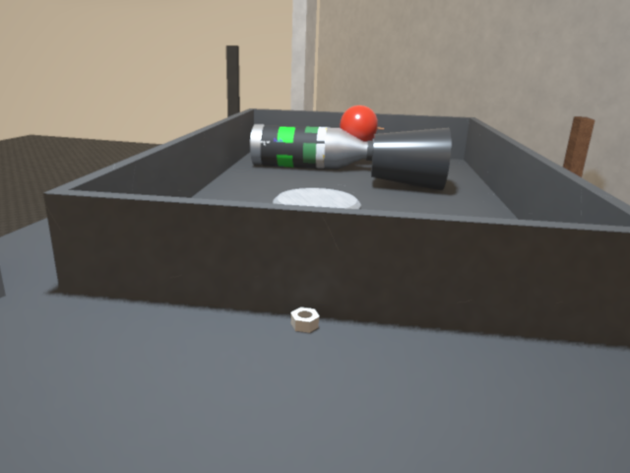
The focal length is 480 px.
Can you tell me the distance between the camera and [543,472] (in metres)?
0.213

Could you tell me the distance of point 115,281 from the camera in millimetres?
339

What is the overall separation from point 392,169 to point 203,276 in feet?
1.187

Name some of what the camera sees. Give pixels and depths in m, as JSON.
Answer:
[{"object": "nut", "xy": [304, 319], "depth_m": 0.309}, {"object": "bottle", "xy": [306, 147], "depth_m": 0.714}, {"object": "cup", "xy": [412, 157], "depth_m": 0.612}]

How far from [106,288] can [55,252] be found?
0.044 metres

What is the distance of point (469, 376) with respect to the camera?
0.275m

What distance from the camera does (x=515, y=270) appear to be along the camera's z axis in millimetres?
304

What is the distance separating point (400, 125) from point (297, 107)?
3.766 ft

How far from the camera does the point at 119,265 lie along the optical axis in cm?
33.4

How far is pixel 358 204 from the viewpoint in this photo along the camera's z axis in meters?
0.461

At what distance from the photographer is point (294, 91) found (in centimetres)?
191.3

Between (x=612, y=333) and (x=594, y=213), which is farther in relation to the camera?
(x=594, y=213)

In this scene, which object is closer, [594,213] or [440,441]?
[440,441]

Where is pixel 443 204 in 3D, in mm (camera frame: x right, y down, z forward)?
(155, -39, 590)

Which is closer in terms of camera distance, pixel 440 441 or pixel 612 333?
pixel 440 441

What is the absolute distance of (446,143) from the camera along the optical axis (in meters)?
0.605

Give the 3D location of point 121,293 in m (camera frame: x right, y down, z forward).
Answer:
(-0.139, 0.041, 0.342)

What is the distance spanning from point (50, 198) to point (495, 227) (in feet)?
0.956
